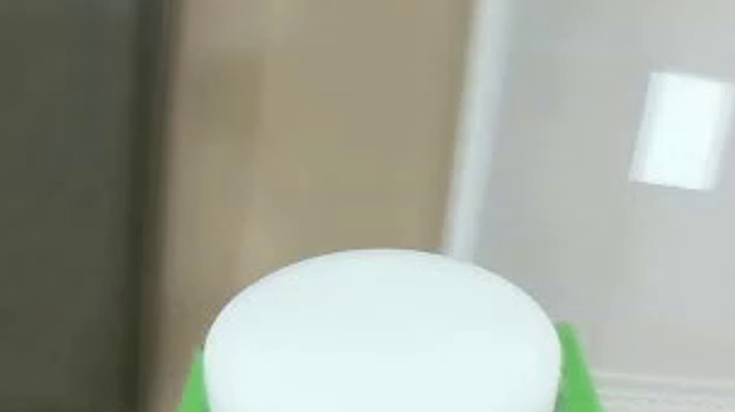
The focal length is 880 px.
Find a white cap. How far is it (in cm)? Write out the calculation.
Pixel: (379, 381)
Edge pixels: (207, 395), (556, 395)
Apparent size = 556 − 207 = 349 px
Physical size ≈ 4.9 cm
Distance from the camera = focal length × physical size / apparent size = 880 × 4.9 / 349 = 12.4 cm
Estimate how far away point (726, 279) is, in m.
0.406
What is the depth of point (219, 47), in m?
0.369
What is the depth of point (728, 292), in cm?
40.8
